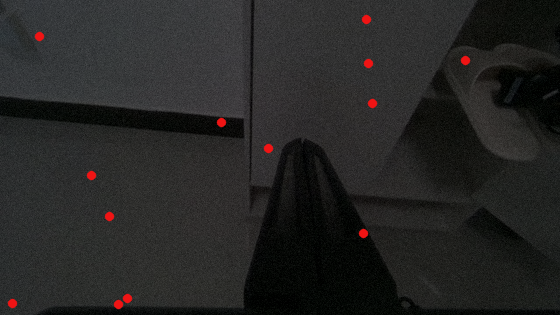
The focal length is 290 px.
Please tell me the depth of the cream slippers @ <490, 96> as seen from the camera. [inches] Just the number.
13.4
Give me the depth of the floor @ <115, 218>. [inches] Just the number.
22.3
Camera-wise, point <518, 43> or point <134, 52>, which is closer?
point <518, 43>
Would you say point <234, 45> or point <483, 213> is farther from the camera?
point <483, 213>
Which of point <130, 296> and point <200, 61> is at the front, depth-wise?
point <130, 296>
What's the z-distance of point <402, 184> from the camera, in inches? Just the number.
20.8
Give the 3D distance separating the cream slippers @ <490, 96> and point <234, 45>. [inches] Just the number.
17.1
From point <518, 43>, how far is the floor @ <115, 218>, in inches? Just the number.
31.2
